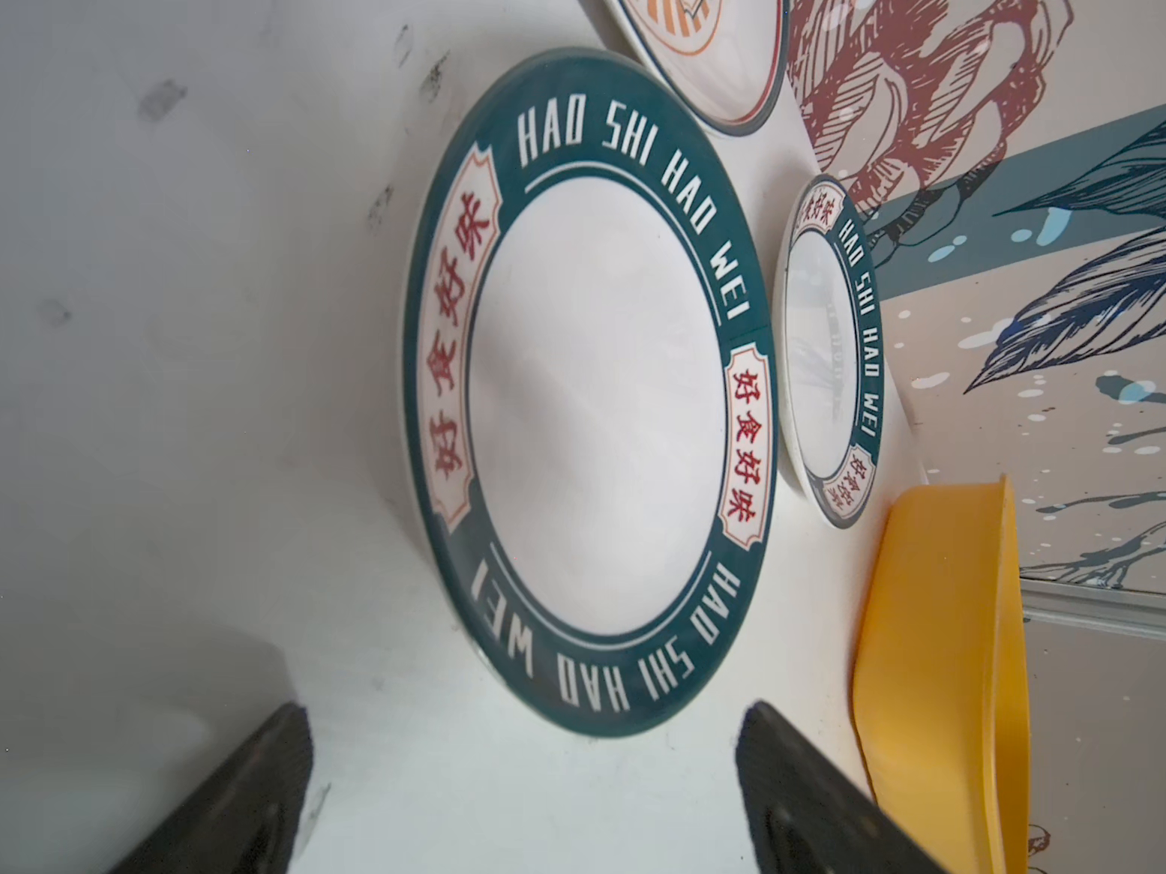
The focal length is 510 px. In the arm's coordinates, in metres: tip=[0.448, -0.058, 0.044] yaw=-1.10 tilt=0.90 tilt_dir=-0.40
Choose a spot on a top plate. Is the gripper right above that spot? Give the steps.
Top plate: at (591, 335)
Going straight down, the gripper lands at: (420, 682)
Offset right in the picture ~ 0.054 m
Offset up in the picture ~ 0.084 m
Picture right, in the arm's axes = (cos(yaw), sin(yaw)) = (cos(-1.10), sin(-1.10)) = (0.454, -0.891)
Picture up, in the arm's axes = (-sin(yaw), cos(yaw)) = (0.891, 0.454)
Move = offset right * picture right + offset up * picture up = 0.054 * (0.454, -0.891) + 0.084 * (0.891, 0.454) = (0.099, -0.010) m
New position = tip + move = (0.448, -0.058) + (0.099, -0.010) = (0.547, -0.068) m
Distance to move = sqrt(0.099**2 + (-0.010)**2) = 0.100 m
Lined up (within 0.02 m)? 0.100 >= 0.02, so no
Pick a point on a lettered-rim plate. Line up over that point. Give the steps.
Lettered-rim plate: at (606, 685)
Going straight down, the gripper lands at: (420, 682)
Offset right in the picture ~ 0.052 m
Offset up in the picture ~ -0.011 m
Picture right, in the arm's axes = (cos(yaw), sin(yaw)) = (cos(-1.10), sin(-1.10)) = (0.454, -0.891)
Picture up, in the arm's axes = (-sin(yaw), cos(yaw)) = (0.891, 0.454)
Move = offset right * picture right + offset up * picture up = 0.052 * (0.454, -0.891) + (-0.011) * (0.891, 0.454) = (0.014, -0.051) m
New position = tip + move = (0.448, -0.058) + (0.014, -0.051) = (0.462, -0.109) m
Distance to move = sqrt(0.014**2 + (-0.051)**2) = 0.053 m
Lined up already (within 0.02 m)? 0.053 >= 0.02, so no
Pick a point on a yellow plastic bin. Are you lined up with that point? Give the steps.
Yellow plastic bin: at (940, 666)
Going straight down, the gripper lands at: (420, 682)
Offset right in the picture ~ 0.329 m
Offset up in the picture ~ -0.064 m (as if seen from straight overhead; perspective puts the point's pixel above the landing spot)
Picture right, in the arm's axes = (cos(yaw), sin(yaw)) = (cos(-1.10), sin(-1.10)) = (0.454, -0.891)
Picture up, in the arm's axes = (-sin(yaw), cos(yaw)) = (0.891, 0.454)
Move = offset right * picture right + offset up * picture up = 0.329 * (0.454, -0.891) + (-0.064) * (0.891, 0.454) = (0.092, -0.322) m
New position = tip + move = (0.448, -0.058) + (0.092, -0.322) = (0.540, -0.380) m
Distance to move = sqrt(0.092**2 + (-0.322)**2) = 0.335 m
Lined up (within 0.02 m)? 0.335 >= 0.02, so no
